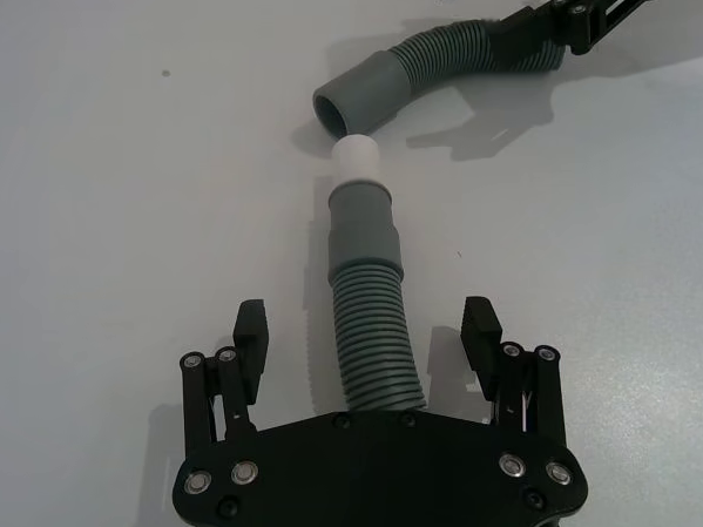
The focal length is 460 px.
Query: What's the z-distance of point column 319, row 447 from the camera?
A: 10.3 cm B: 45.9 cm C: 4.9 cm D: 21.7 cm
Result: A
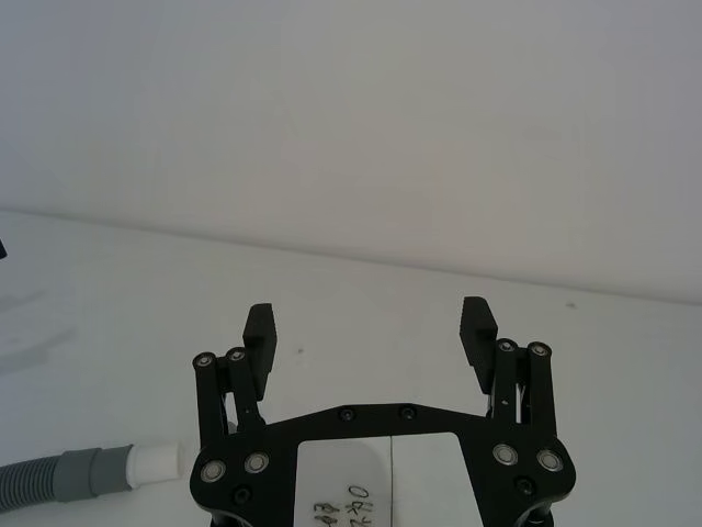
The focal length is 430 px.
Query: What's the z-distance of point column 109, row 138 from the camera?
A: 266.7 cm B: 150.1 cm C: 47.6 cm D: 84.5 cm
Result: C
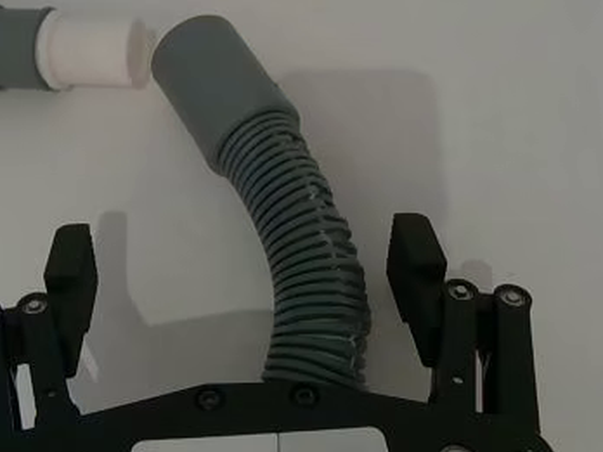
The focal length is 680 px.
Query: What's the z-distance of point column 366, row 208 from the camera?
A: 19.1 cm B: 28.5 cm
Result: A
